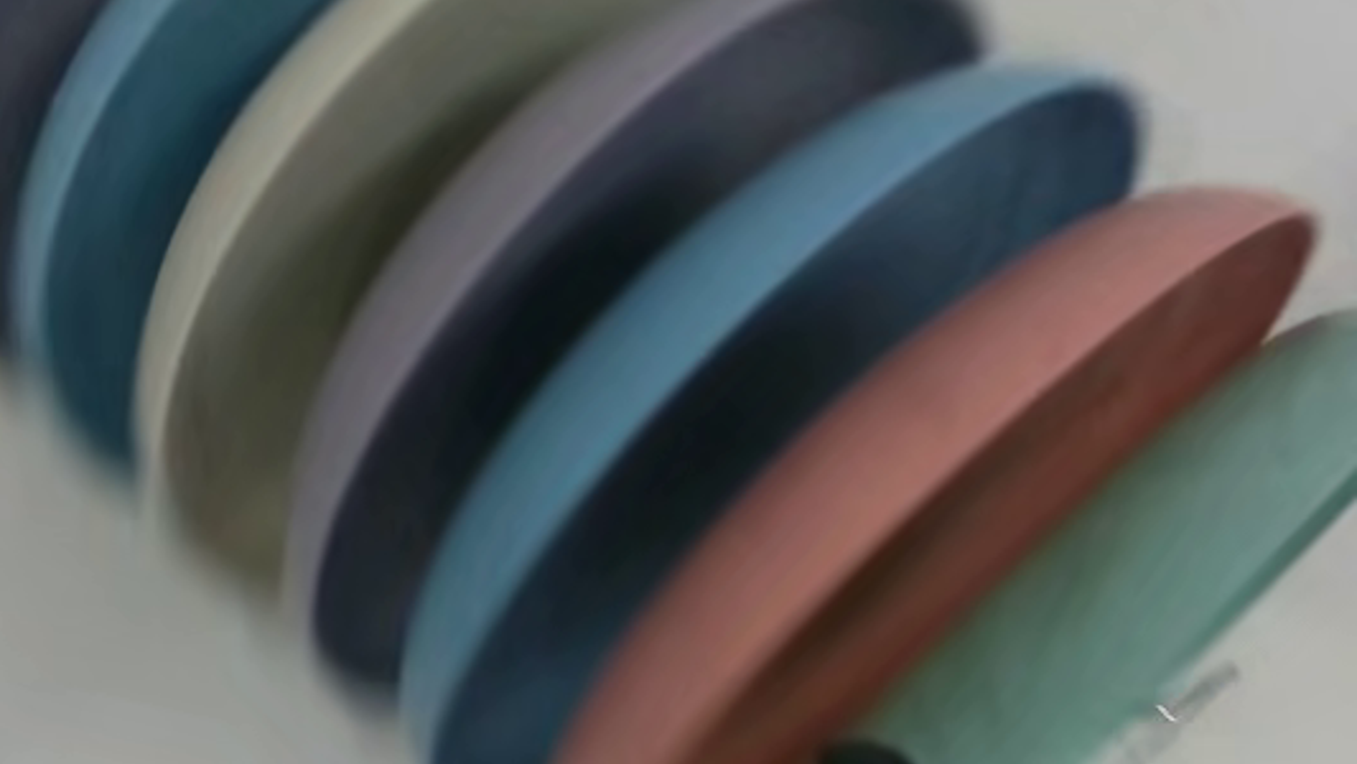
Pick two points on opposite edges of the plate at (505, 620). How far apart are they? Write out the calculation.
True size: about 15.1 cm
Opposite edges: (409, 711), (1045, 69)
Apparent size = sqrt((1045 - 409)^2 + (711 - 69)^2) = 904 px
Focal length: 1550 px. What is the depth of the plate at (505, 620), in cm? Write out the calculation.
Depth = focal length * true size / apparent size = 1550 * 15.1 / 904 = 25.9 cm
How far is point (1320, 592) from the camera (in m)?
0.409
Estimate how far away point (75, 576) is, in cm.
44.6
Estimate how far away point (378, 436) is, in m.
0.260
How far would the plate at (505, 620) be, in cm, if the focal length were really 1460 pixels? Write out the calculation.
Depth = focal length * true size / apparent size = 1460 * 15.1 / 904 = 24.4 cm
